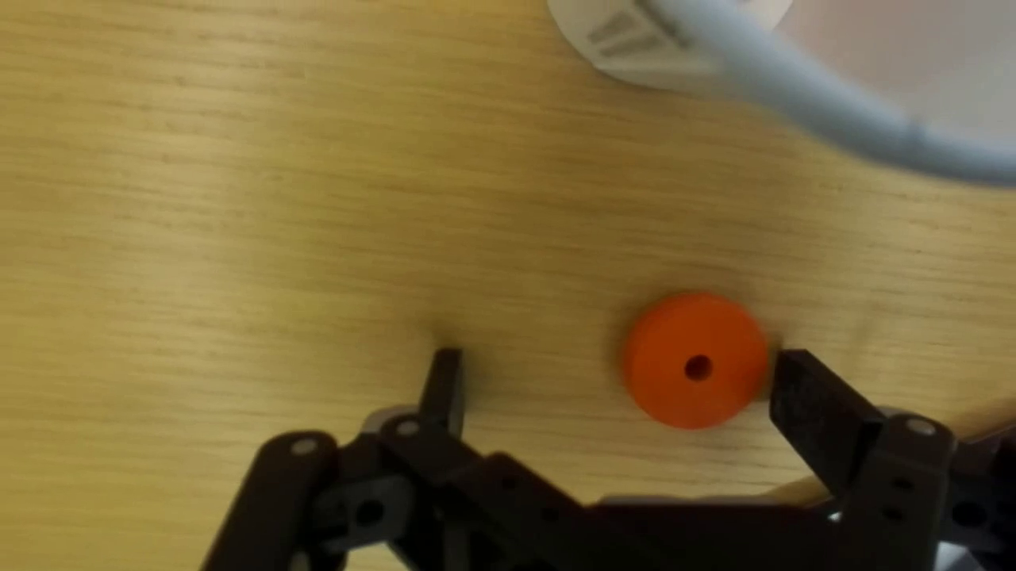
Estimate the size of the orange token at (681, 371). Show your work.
Actual size ≈ 3.6 cm
Edges: (640, 407), (748, 313)
Apparent size = √((748 − 640)² + (407 − 313)²) = 143 px
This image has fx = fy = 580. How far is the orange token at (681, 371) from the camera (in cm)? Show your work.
Depth = focal length × actual size / apparent size = 580 × 3.6 / 143 = 14.6 cm
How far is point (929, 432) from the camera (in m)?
0.113
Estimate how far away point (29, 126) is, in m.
0.136
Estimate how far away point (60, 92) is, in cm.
13.4
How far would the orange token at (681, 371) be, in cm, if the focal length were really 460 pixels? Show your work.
Depth = focal length × actual size / apparent size = 460 × 3.6 / 143 = 11.6 cm
